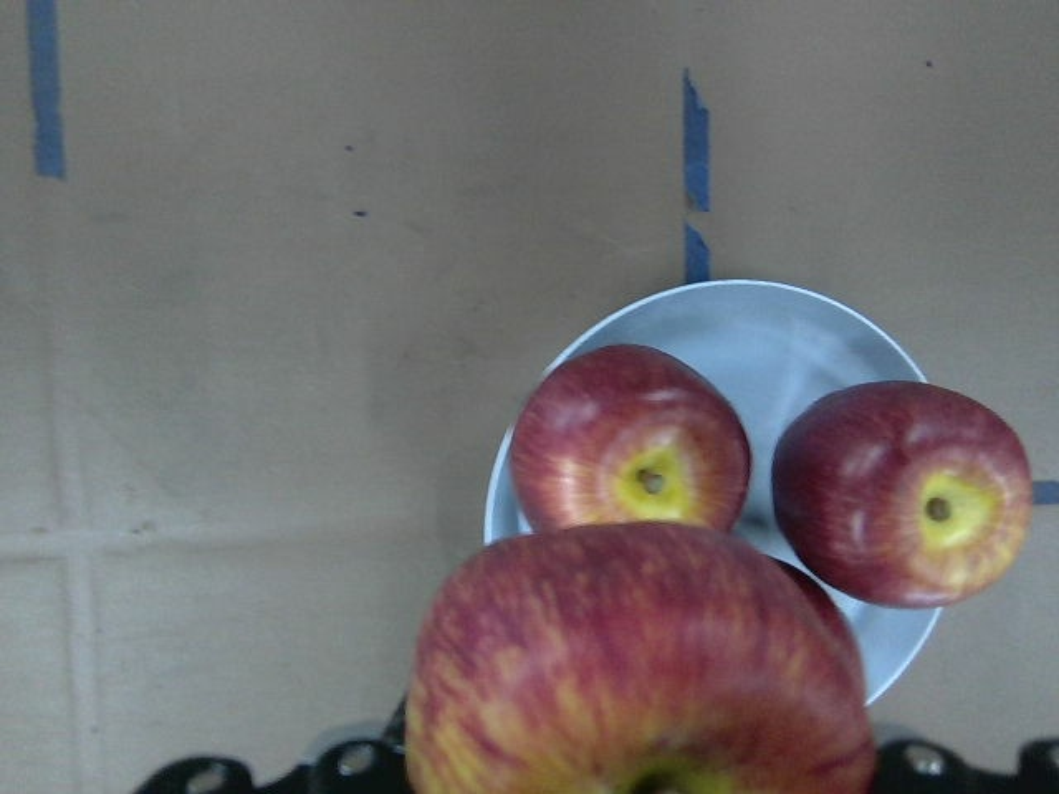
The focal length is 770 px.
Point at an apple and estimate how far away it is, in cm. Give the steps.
Location: (902, 487)
Edges: (901, 381), (901, 606)
Apparent size = 606 - 381 = 225 px
Actual size ~ 7.3 cm
Depth = focal length * actual size / apparent size = 770 * 7.3 / 225 = 25.0 cm
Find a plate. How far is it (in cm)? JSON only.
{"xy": [778, 346], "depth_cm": 29.6}
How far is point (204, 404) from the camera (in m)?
0.28
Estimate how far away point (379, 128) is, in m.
0.28
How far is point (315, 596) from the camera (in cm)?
29.2
